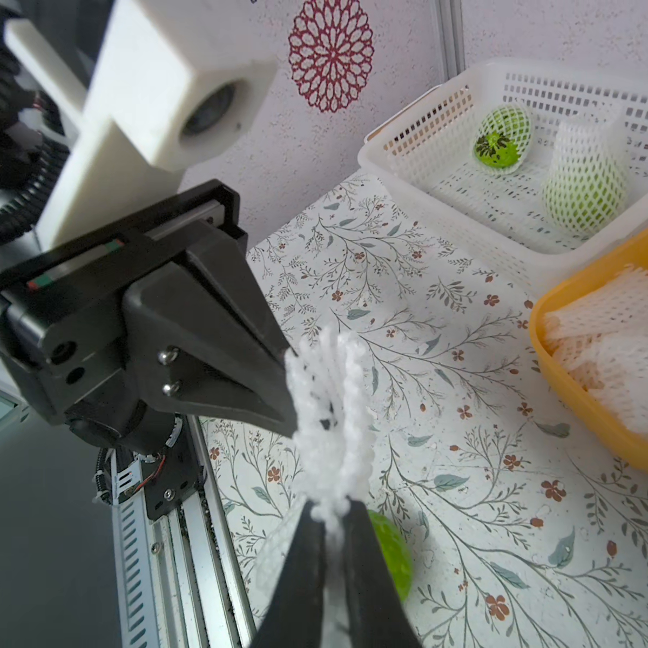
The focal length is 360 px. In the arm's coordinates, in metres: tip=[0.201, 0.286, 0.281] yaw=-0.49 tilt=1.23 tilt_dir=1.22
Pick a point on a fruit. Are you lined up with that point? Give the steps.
Fruit: pixel (391, 534)
Where the gripper would land if it went straight down: (462, 624)
Offset right in the image ≈ -0.038 m
Offset up in the image ≈ 0.049 m
Image right, in the arm's axes = (cos(yaw), sin(yaw)) = (cos(-0.49), sin(-0.49)) = (0.882, -0.471)
Image up, in the arm's axes = (-sin(yaw), cos(yaw)) = (0.471, 0.882)
Move = offset right × image right + offset up × image up = -0.038 × (0.882, -0.471) + 0.049 × (0.471, 0.882) = (-0.010, 0.061) m
New position = tip + move = (0.201, 0.286) + (-0.010, 0.061) = (0.191, 0.347) m
Length of the move = √((-0.010)² + 0.061²) = 0.062 m
Lined up (within 0.02 m)? 0.062 ≥ 0.02, so no
